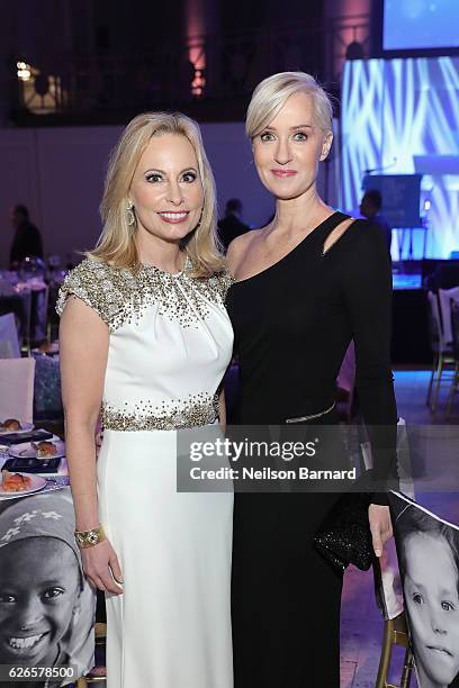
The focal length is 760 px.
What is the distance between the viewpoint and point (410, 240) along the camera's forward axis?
9.05 metres

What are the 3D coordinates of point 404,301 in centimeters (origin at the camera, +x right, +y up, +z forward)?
(175, 42, 762)

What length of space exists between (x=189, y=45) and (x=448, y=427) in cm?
766

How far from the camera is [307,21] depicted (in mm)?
11016

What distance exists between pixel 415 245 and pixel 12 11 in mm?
7108

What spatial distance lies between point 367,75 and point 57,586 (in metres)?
9.09

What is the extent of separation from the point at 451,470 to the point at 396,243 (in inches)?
194

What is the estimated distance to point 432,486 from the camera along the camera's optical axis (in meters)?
4.51

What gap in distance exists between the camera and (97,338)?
5.41 ft

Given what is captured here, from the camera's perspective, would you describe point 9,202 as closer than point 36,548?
No

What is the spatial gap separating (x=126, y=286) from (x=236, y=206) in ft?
22.5

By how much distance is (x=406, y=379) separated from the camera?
288 inches

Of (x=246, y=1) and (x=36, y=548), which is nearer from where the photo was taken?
(x=36, y=548)

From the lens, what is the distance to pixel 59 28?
12508mm

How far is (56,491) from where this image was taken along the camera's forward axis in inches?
81.3

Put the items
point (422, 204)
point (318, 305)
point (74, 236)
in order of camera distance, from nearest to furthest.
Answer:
point (318, 305), point (422, 204), point (74, 236)

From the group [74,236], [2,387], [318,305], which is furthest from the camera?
[74,236]

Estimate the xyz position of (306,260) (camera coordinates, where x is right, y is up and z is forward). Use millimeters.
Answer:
(182, 198, 1800)

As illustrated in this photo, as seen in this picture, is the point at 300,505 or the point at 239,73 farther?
the point at 239,73

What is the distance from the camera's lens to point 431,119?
31.6ft

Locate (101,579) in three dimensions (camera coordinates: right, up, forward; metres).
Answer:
(-0.29, -0.53, 1.72)

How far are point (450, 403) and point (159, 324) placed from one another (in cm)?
479

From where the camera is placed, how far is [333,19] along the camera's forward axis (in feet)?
36.0
